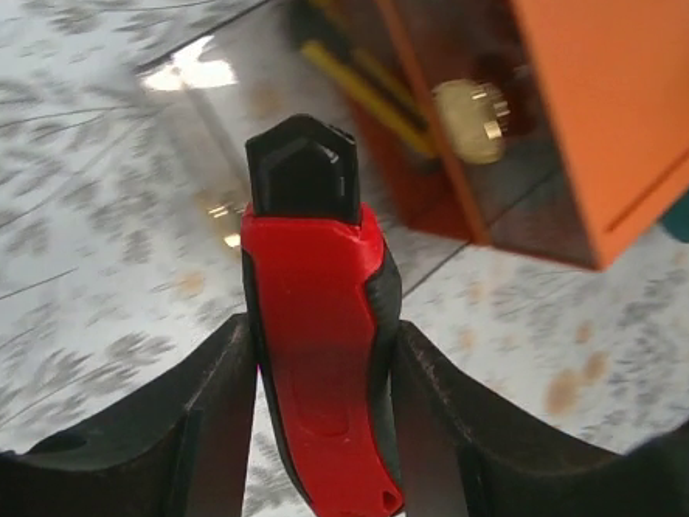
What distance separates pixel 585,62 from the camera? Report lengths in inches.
9.6in
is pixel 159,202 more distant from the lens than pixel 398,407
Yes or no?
yes
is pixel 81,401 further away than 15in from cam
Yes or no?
no
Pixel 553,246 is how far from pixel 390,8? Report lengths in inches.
5.1in
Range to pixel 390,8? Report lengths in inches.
10.8in
